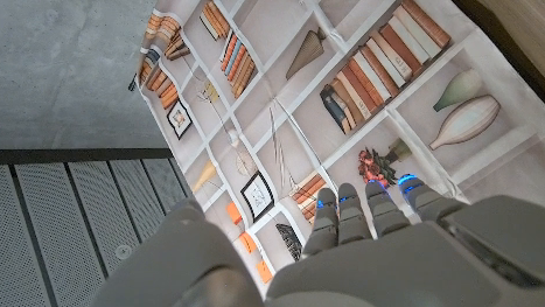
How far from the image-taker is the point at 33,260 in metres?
1.077

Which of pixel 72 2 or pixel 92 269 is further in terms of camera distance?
pixel 92 269

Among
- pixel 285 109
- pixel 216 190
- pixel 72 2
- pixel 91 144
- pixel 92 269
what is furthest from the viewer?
pixel 91 144

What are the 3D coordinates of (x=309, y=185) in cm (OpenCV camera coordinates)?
(9.8, 7.7, 66.0)

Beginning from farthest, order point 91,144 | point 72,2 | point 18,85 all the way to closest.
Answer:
point 91,144 > point 18,85 > point 72,2

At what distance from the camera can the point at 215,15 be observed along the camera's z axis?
841 mm

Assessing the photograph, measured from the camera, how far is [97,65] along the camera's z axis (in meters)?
1.195

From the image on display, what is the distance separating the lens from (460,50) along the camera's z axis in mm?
471

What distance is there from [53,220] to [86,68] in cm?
64.8

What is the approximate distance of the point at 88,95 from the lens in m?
1.279

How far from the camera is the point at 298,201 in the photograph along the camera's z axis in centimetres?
68.1

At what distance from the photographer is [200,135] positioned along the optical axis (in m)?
0.901

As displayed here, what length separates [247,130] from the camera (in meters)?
0.781

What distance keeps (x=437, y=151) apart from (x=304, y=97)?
0.326 m

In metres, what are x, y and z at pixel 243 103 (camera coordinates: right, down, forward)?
(-0.085, -0.136, 0.799)

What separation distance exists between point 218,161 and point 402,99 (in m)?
0.558

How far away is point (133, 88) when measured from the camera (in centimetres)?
114.4

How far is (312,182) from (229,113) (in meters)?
0.344

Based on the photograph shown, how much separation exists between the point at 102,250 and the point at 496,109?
5.117ft

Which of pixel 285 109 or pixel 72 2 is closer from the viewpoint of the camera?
pixel 285 109

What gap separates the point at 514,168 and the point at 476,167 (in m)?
0.054

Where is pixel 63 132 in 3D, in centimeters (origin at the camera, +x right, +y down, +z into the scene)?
(-103.7, -8.9, 135.7)

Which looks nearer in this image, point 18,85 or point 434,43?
point 434,43
